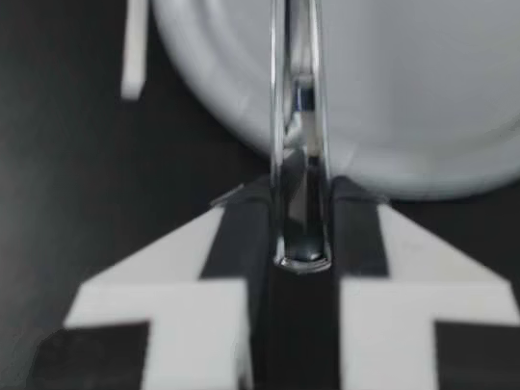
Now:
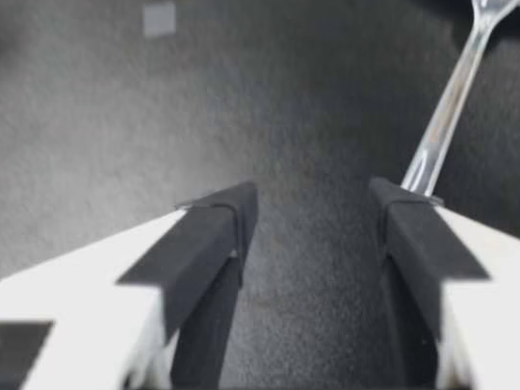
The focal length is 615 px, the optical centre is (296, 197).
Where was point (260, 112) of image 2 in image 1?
[15, 239]
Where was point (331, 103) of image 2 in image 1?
[102, 241]
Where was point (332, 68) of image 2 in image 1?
[109, 201]
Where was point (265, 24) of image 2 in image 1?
[39, 134]
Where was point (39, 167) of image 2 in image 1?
out of view
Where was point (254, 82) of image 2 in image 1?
[14, 201]
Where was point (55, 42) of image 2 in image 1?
out of view
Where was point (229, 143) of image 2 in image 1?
out of view
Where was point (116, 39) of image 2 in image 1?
out of view
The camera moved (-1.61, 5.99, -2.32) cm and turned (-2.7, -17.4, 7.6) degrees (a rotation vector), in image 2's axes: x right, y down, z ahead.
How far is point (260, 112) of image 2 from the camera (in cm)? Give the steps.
In image 1: (15, 239)
Lens distortion: small
With the camera's turn undone = (15, 239) rotated by (2.7, 17.4, -7.6) degrees = (224, 229)
Disparity in y = 229 − 112 = 117 px
Pixels from centre = 229 − 197 = 32 px
Depth = (focal length × move down − pixels from centre × move ahead) ÷ disparity = (615 × 5.99 − 32 × (-2.32)) ÷ 117 = (3683.85 − (-74.24)) ÷ 117 = 3758.09 ÷ 117 = 32.1 cm
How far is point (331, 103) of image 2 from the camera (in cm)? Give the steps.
In image 1: (102, 241)
Lens distortion: small
With the camera's turn undone = (102, 241) rotated by (2.7, 17.4, -7.6) degrees = (300, 222)
Disparity in y = 222 − 103 = 119 px
Pixels from centre = 222 − 197 = 25 px
Depth = (focal length × move down − pixels from centre × move ahead) ÷ disparity = (615 × 5.99 − 25 × (-2.32)) ÷ 119 = (3683.85 − (-58)) ÷ 119 = 3741.85 ÷ 119 = 31.4 cm
